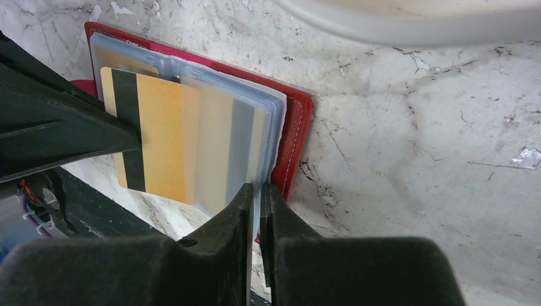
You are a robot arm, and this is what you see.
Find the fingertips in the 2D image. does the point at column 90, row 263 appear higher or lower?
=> Lower
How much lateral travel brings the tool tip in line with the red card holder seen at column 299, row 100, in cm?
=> Right 1.9 cm
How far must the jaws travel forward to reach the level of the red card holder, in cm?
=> 1.7 cm
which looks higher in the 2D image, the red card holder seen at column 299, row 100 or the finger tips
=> The red card holder seen at column 299, row 100
